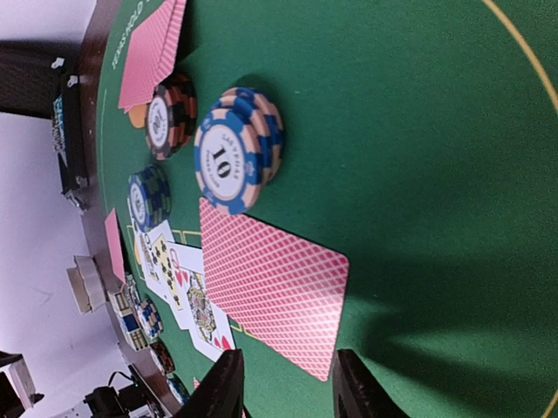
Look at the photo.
Is the point at (316, 166) nearer than 200 mm to the camera or not?
yep

Is the point at (83, 20) nearer than 200 mm to the camera or not?
nope

Is the point at (389, 333) nearer than 38 mm to the camera or not?
nope

Is the point at (31, 200) nearer than 1000 mm to the camera or not?
yep

